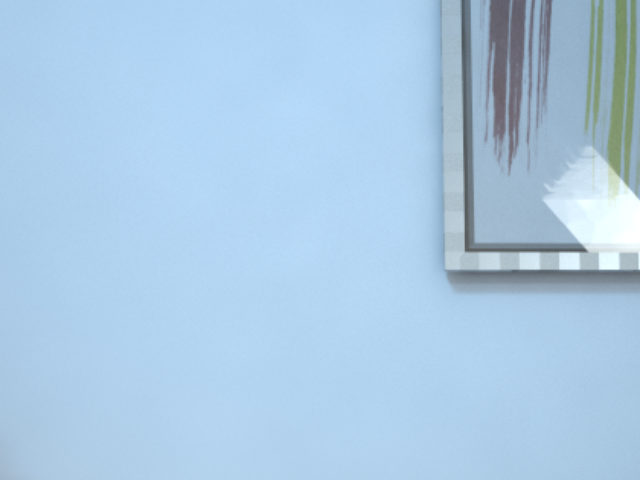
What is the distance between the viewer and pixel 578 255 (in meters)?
2.41

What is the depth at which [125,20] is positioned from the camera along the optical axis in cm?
250

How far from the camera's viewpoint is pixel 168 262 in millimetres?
2430

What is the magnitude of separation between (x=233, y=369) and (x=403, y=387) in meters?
0.30

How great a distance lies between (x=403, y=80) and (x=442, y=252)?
0.33 m

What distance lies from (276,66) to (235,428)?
66cm

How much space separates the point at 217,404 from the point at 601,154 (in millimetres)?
824

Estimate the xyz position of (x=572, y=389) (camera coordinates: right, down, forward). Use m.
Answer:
(0.45, 0.27, 2.40)

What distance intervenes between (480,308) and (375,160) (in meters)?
0.33

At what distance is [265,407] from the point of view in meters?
2.39

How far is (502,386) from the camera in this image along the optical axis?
94.6 inches

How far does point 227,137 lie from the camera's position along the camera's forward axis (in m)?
2.47

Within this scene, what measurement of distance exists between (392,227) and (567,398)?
44 centimetres

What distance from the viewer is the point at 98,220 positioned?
2441 millimetres

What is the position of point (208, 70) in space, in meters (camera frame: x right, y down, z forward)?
(-0.20, -0.30, 2.49)

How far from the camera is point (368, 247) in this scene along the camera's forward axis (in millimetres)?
2439

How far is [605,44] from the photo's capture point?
248 cm

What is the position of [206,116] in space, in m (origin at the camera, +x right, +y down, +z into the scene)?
(-0.20, -0.22, 2.48)
